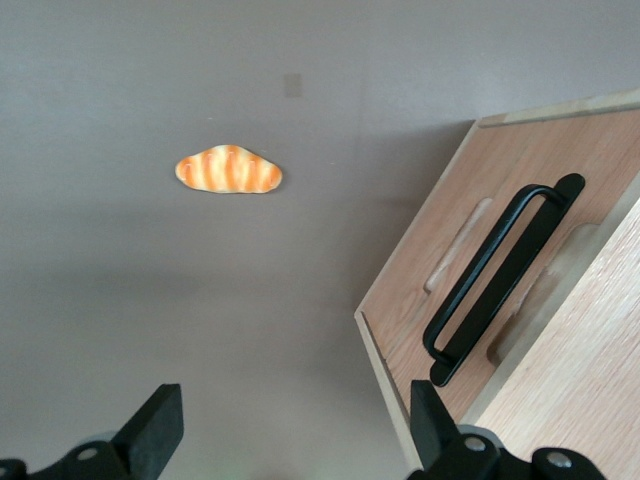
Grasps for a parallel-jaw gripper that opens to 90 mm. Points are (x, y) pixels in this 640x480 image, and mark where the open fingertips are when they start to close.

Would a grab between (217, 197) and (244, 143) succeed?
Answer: Yes

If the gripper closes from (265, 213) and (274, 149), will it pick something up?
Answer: No

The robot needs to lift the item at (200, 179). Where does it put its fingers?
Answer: [[229, 137], [231, 198]]

